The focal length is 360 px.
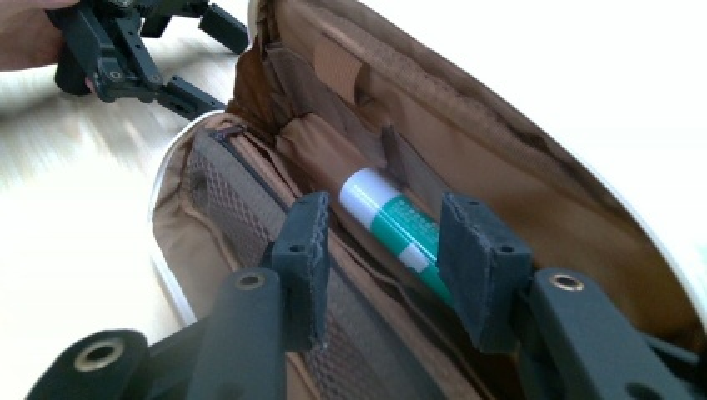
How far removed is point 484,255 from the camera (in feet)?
0.25

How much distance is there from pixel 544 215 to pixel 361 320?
76mm

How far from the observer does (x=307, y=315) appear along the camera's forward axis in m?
0.08

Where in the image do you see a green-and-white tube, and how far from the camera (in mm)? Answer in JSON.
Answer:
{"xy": [392, 220], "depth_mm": 176}

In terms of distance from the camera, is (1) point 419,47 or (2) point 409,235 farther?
(2) point 409,235

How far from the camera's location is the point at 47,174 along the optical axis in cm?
24.5

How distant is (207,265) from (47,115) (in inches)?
8.39

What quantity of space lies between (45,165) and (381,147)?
237 millimetres

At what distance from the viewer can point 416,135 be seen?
0.16 m

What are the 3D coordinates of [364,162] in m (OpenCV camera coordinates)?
(0.006, -0.020, 0.198)

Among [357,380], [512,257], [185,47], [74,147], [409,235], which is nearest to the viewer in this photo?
[512,257]

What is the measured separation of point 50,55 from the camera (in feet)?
0.90

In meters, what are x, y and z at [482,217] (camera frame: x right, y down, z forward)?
(0.031, 0.004, 0.088)

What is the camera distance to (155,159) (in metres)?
0.25

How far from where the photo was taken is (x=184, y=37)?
0.35m

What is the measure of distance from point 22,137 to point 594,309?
0.36m

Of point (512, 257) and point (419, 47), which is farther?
point (419, 47)

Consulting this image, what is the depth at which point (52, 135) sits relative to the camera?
10.58 inches
